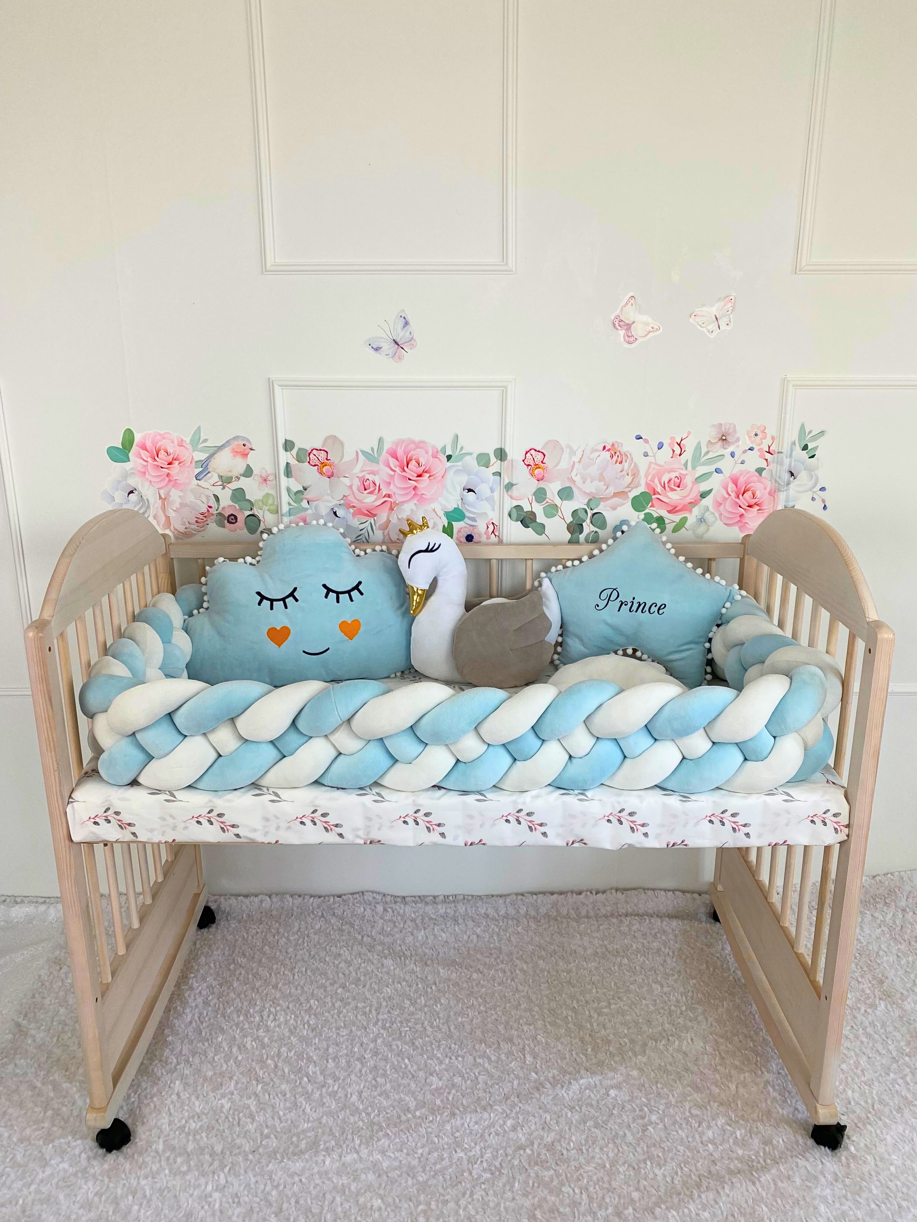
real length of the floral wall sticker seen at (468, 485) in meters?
1.39 metres
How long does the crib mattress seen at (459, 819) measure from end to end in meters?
1.14 metres
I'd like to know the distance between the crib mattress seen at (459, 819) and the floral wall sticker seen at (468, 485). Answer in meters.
0.77 metres
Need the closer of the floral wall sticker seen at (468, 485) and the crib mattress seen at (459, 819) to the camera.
The crib mattress
